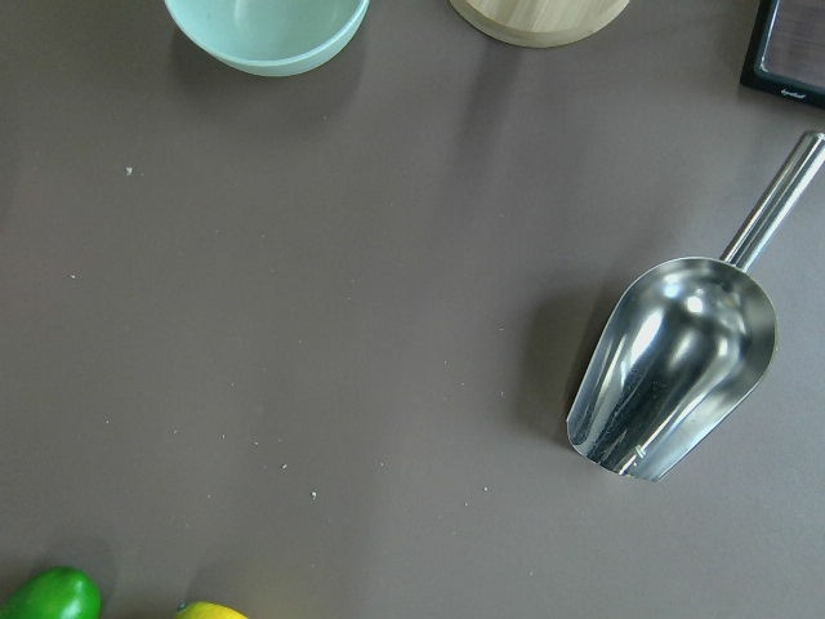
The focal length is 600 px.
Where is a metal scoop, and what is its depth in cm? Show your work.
Location: (686, 344)
Endpoints: (671, 261), (769, 360)
Size in the image = √((769 − 671)² + (360 − 261)²) = 139 px
Real size ≈ 8.4 cm
Depth = focal length × real size ÷ size in the image = 600 × 8.4 ÷ 139 = 36.3 cm
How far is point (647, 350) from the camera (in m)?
0.38
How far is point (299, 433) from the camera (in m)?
0.40
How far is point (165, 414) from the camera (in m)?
0.40
